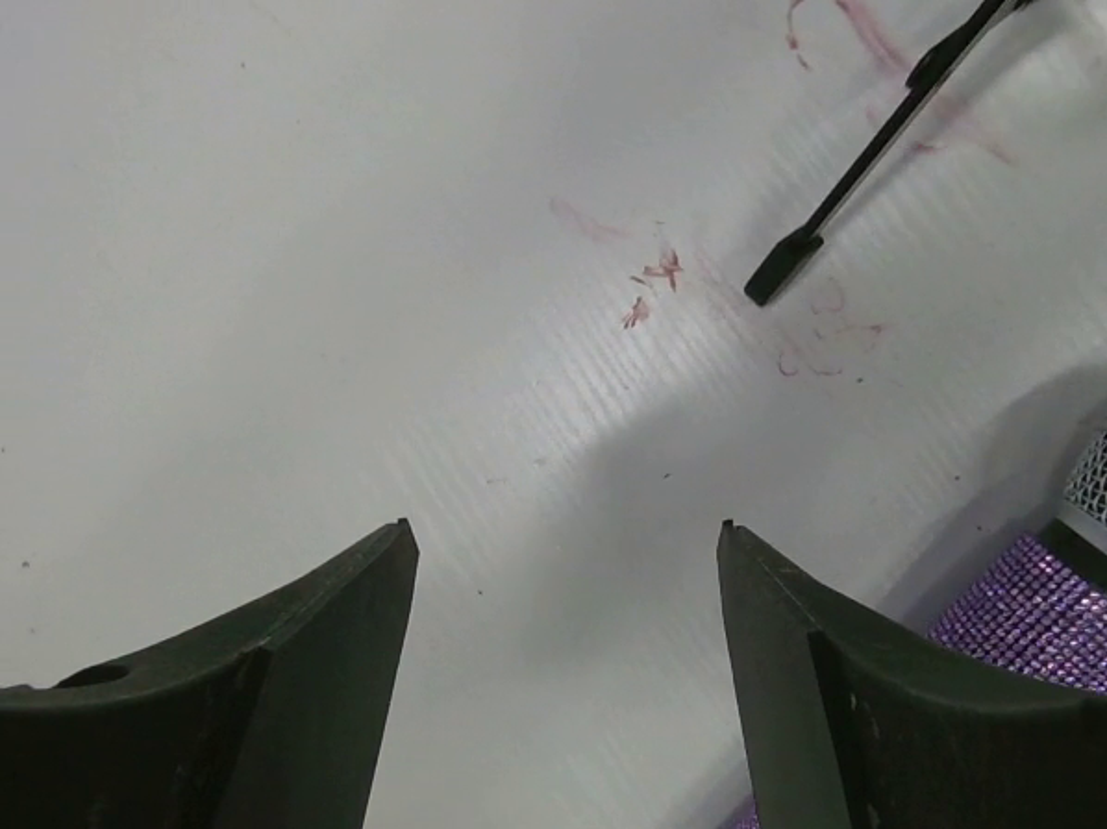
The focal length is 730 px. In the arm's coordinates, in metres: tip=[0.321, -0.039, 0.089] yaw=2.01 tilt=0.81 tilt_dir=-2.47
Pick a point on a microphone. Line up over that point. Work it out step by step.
Microphone: pixel (1080, 609)
Where the gripper would land: (635, 492)
Gap right in the picture ≈ 0.109 m
Gap up in the picture ≈ -0.018 m
Picture right, in the arm's axes = (cos(yaw), sin(yaw)) = (cos(2.01), sin(2.01)) = (-0.425, 0.905)
Picture up, in the arm's axes = (-sin(yaw), cos(yaw)) = (-0.905, -0.425)
Move = gap right · picture right + gap up · picture up = 0.109 · (-0.425, 0.905) + (-0.018) · (-0.905, -0.425) = (-0.030, 0.106) m
Target = tip + move = (0.321, -0.039) + (-0.030, 0.106) = (0.291, 0.067) m
Distance to move = √((-0.030)² + 0.106²) = 0.110 m
Lined up to begin with (within 0.02 m)? 0.110 ≥ 0.02, so no
